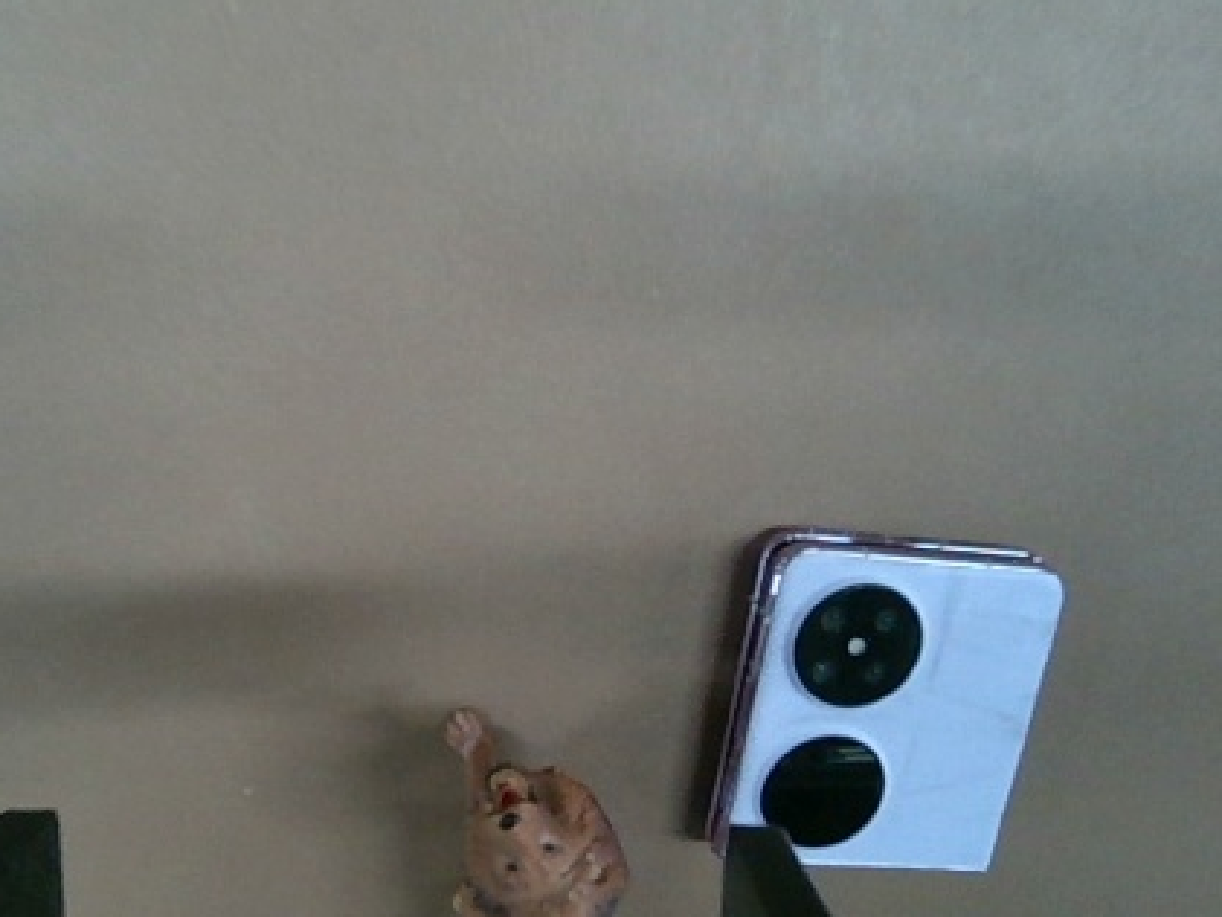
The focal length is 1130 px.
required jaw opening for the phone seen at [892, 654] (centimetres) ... 7
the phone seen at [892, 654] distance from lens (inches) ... 10
